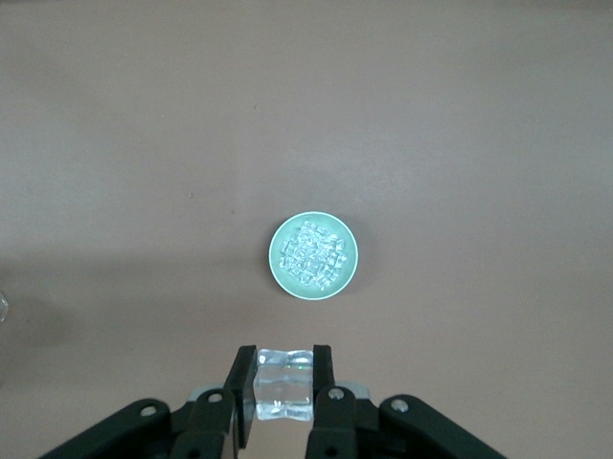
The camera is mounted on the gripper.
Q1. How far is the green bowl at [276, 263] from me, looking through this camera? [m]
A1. Roughly 0.580 m from the viewpoint.

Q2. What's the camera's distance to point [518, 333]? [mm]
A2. Roughly 632 mm.

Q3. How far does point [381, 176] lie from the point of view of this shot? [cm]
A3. Looks like 60.8 cm.

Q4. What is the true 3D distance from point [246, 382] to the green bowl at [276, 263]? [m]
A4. Best guess: 0.448 m.

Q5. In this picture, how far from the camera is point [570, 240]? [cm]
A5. Depth: 62.6 cm.

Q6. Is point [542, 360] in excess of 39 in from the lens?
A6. Nope.

